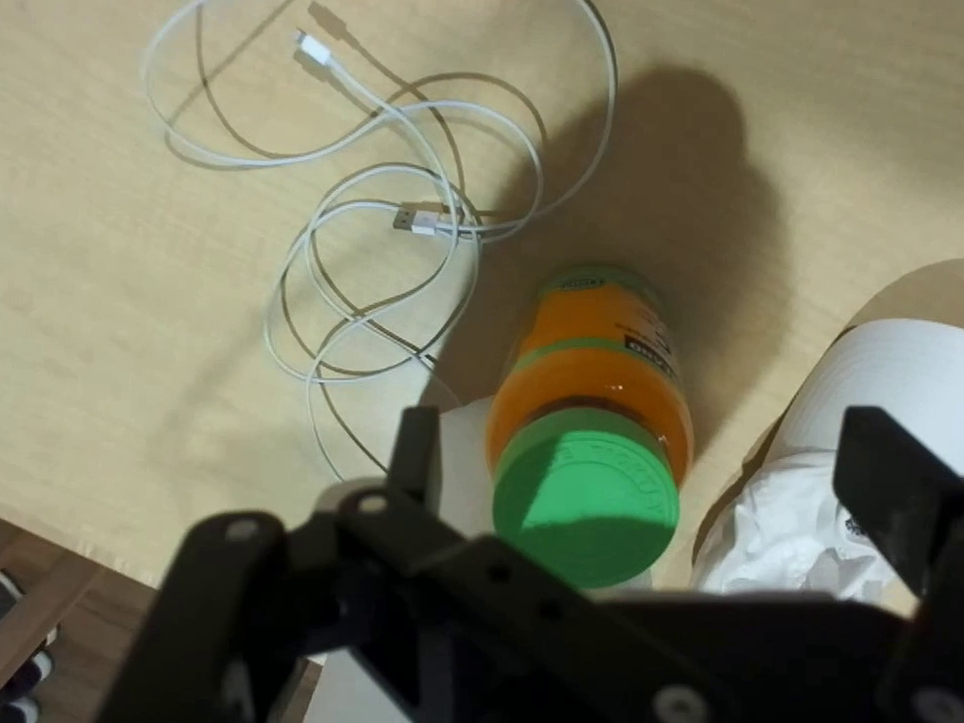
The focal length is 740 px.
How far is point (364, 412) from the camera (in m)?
0.490
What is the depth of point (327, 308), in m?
0.465
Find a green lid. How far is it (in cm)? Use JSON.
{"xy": [586, 493], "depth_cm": 27.0}
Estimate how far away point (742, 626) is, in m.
0.092
